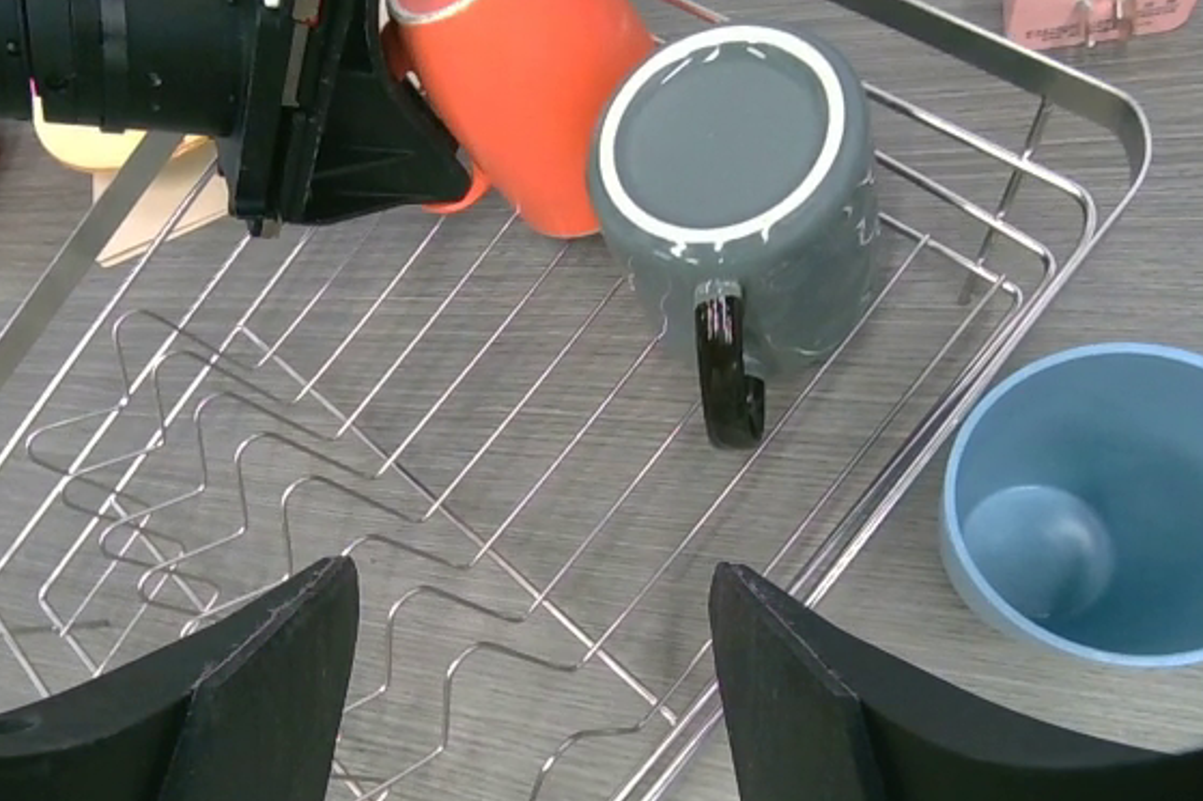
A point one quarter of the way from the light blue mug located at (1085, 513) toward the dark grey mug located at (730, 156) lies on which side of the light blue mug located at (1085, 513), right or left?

left

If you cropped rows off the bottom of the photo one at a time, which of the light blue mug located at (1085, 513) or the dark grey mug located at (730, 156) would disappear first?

the light blue mug

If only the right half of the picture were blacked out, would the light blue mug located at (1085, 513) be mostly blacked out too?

yes

